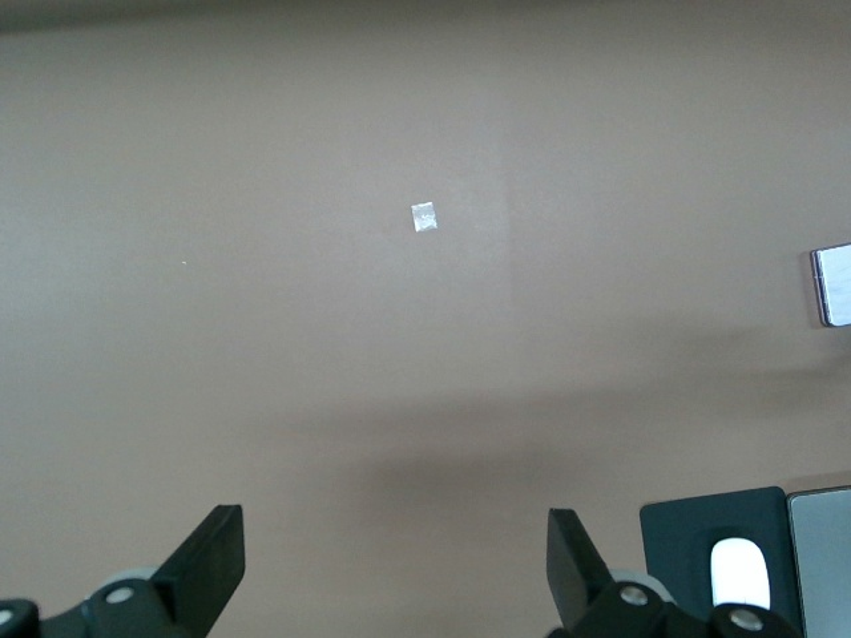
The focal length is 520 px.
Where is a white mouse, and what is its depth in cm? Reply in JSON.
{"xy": [737, 561], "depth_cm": 56.3}
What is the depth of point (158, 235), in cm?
58.5
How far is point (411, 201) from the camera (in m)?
0.570
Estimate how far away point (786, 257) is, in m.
0.556
